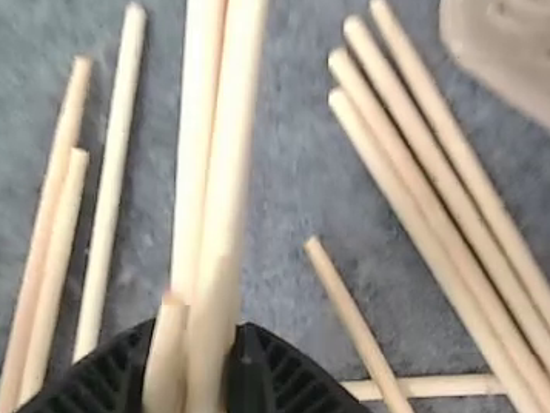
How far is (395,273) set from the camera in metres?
0.208

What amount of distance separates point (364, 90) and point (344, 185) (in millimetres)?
28

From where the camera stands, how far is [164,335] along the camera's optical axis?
0.128m

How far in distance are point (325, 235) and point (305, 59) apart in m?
0.051

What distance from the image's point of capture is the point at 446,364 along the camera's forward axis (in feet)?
0.688

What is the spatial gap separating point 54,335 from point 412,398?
0.109 meters

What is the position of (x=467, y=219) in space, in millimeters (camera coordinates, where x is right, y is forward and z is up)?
(54, 203, -4)

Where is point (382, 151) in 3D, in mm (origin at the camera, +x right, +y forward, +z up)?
(31, 204, 16)

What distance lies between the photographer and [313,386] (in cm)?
11.6

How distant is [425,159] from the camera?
0.202m

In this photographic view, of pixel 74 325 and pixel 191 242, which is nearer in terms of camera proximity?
pixel 191 242

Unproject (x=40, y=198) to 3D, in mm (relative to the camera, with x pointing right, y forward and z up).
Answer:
(-70, 205, 3)

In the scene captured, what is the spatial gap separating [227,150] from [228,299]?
0.029 meters

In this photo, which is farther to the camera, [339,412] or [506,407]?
[506,407]

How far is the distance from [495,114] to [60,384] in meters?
0.146

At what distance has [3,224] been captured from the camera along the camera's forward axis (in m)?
0.206

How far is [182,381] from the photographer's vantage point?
5.05 inches

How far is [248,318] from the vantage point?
0.208m

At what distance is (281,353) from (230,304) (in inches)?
0.57

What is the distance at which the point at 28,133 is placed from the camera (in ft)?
0.672
